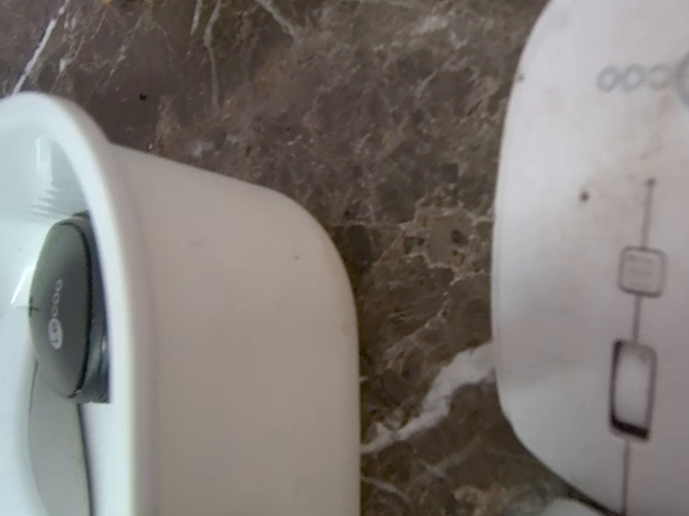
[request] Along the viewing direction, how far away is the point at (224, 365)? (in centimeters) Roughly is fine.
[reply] ~10 cm
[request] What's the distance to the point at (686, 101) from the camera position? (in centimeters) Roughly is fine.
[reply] ~6 cm
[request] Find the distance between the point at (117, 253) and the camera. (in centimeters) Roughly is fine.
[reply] ~10 cm
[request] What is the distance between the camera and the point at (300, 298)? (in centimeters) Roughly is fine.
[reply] ~12 cm
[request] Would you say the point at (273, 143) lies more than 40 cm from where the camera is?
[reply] No
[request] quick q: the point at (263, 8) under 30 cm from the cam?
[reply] Yes
